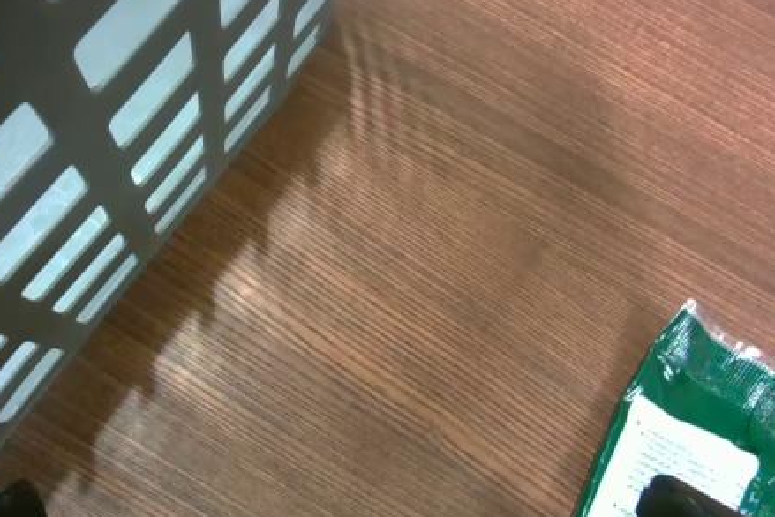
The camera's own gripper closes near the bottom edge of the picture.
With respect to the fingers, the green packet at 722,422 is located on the right.
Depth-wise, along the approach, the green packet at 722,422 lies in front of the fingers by one hundred sixteen millimetres.
